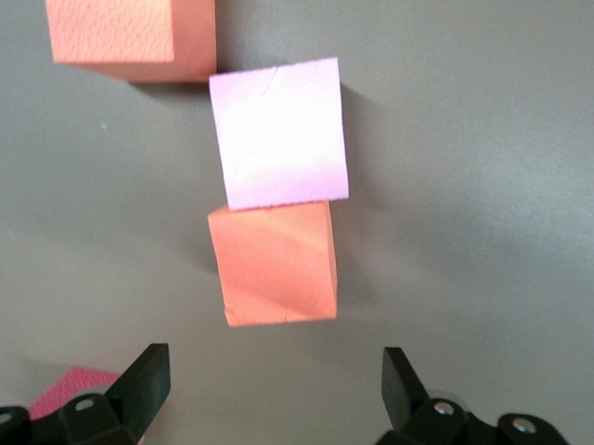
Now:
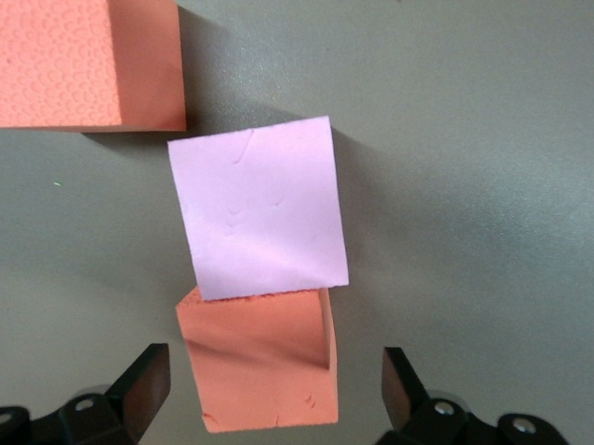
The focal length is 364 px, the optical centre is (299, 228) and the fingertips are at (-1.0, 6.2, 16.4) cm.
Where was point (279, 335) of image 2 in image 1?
[290, 240]
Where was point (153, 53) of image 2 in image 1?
[196, 7]
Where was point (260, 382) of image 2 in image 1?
[273, 281]
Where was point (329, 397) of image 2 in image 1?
[329, 296]
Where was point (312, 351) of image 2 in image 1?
[317, 255]
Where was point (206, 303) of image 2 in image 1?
[233, 212]
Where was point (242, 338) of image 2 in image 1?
[261, 242]
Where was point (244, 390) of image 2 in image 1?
[260, 288]
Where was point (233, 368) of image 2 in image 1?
[252, 268]
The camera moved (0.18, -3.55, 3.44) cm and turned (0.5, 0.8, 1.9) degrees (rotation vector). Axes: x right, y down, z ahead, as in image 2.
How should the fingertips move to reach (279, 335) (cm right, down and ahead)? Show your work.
In image 1: (290, 240)
Lens distortion: small
Without the rotation = (290, 240) rotated by (-0.5, -0.8, -1.9) degrees = (285, 244)
Shift in y = 244 - 335 = -91 px
Pixels from centre = 244 - 228 = 16 px
Depth = (focal length * move down - pixels from centre * move ahead) / shift = (364 * (-3.55) - 16 * 3.44) / (-91) = (-1292.2 - 55.04) / (-91) = -1347.24 / (-91) = 14.8 cm
Right of the camera = (x - centre x) * depth / focal length = (279 - 299) * 14.8 / 364 = -0.8 cm
Down from the camera = (y - centre y) * depth / focal length = (335 - 228) * 14.8 / 364 = 4.4 cm
Offset = (right, down, depth) - fingertips = (-0.8, 4.4, 14.8) - (-1.0, 6.2, 16.4) = (0.2, -1.8, -1.6) cm
If I closed now, would that point be between the fingertips? no
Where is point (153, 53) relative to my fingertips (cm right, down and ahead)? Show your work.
In image 1: (196, 7)
Lens distortion: small
Without the rotation = (196, 7) rotated by (-0.5, -0.8, -1.9) degrees = (184, 14)
Shift in y = 14 - 53 = -39 px
Pixels from centre = 14 - 228 = -214 px
Depth = (focal length * move down - pixels from centre * move ahead) / shift = (364 * (-3.55) - (-214) * 3.44) / (-39) = (-1292.2 - (-736.16)) / (-39) = -556.04 / (-39) = 14.3 cm
Right of the camera = (x - centre x) * depth / focal length = (153 - 299) * 14.3 / 364 = -5.7 cm
Down from the camera = (y - centre y) * depth / focal length = (53 - 228) * 14.3 / 364 = -6.9 cm
Offset = (right, down, depth) - fingertips = (-5.7, -6.9, 14.3) - (-1.0, 6.2, 16.4) = (-4.7, -13.1, -2.1) cm
If I closed now, would that point be between the fingertips? no
